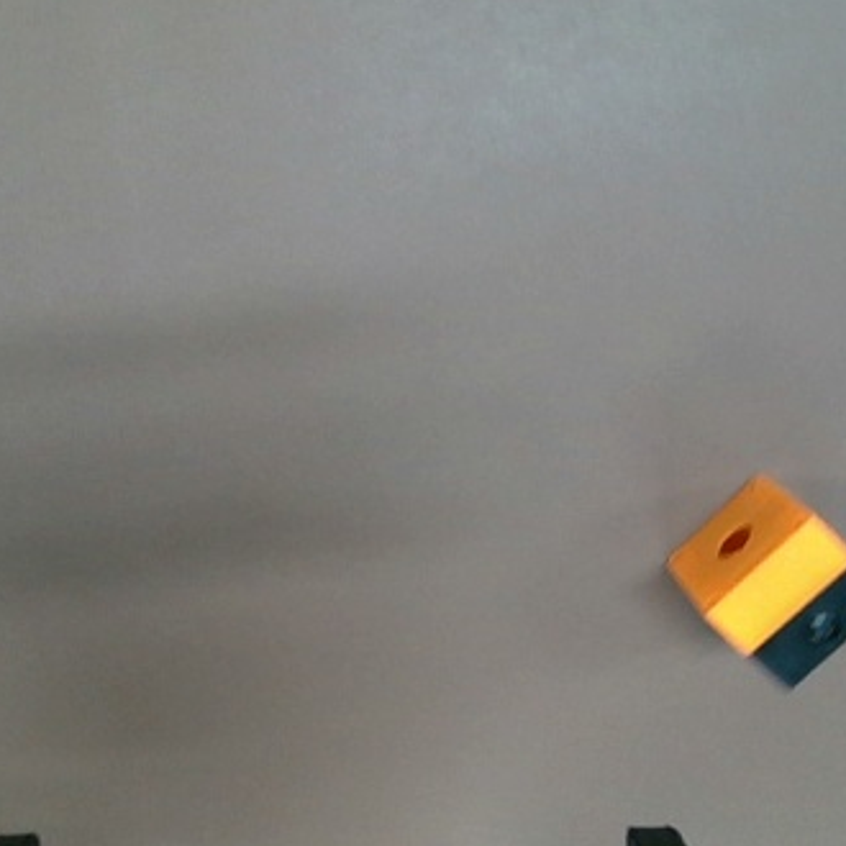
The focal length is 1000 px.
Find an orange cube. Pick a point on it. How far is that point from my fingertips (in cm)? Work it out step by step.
Where the fingertips would meet: pixel (335, 844), depth ≈ 16.4 cm
Orange cube: pixel (767, 575), depth ≈ 48.2 cm
Ahead = object depth − fingertip depth = 48.2 − 16.4 = 31.8 cm
Right of the fingertips ≈ 18.9 cm
Down from the fingertips ≈ -1.5 cm
Total distance = √(ahead² + right² + down²) = √(31.8² + 18.9² + (-1.5)²) = 37.0 cm
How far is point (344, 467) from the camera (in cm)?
53.7
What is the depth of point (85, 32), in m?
0.470
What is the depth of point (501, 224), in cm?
49.9
